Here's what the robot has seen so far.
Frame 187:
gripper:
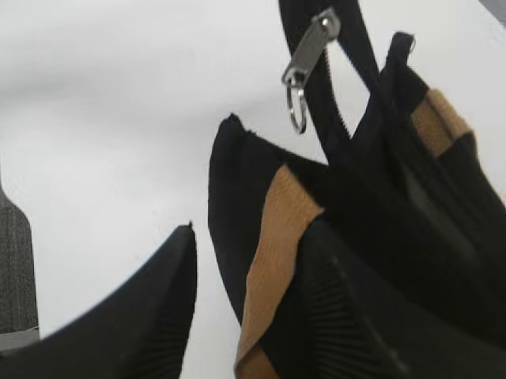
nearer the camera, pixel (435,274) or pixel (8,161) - Pixel (435,274).
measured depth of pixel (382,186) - 164 mm.
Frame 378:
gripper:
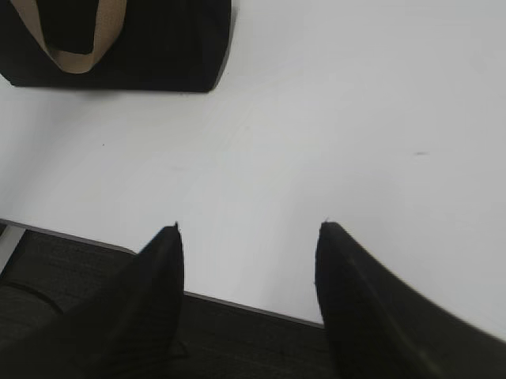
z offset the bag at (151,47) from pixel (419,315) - 304 mm.
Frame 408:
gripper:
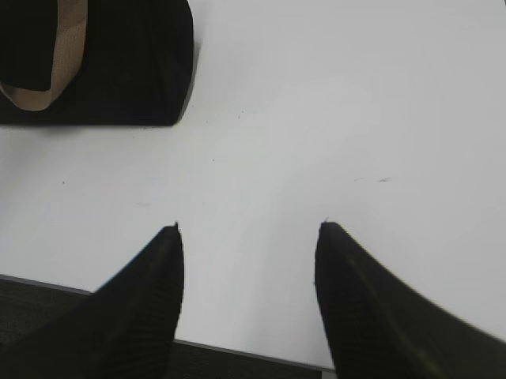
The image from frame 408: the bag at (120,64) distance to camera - 359 mm.
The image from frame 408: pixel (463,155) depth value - 377 mm.
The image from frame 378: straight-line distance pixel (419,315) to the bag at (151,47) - 363 mm.
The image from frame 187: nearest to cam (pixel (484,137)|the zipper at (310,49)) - The zipper at (310,49).
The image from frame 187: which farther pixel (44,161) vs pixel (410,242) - Pixel (44,161).
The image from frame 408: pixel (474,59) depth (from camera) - 448 mm.
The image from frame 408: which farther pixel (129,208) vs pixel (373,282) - Pixel (129,208).
